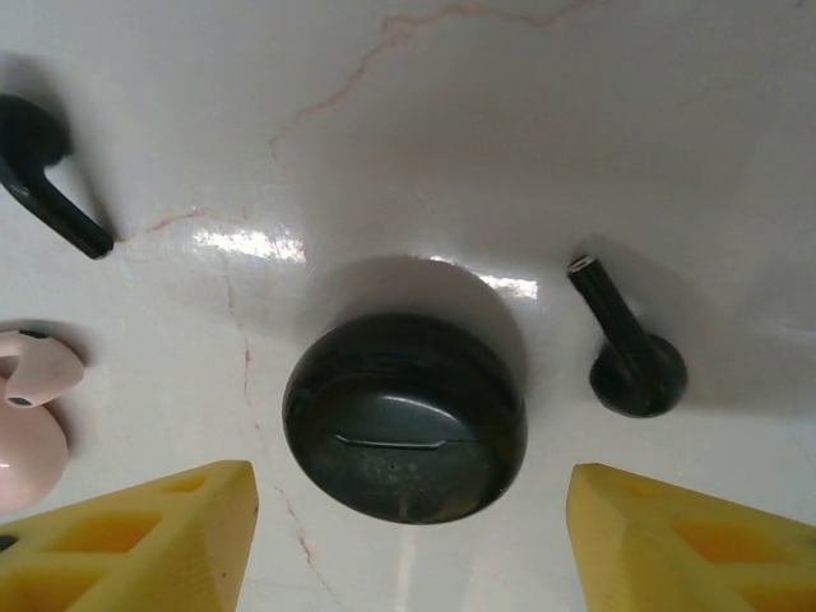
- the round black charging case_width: 5 cm
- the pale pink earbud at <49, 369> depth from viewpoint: 12 cm
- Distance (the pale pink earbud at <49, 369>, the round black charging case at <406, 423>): 9 cm
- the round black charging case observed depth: 9 cm
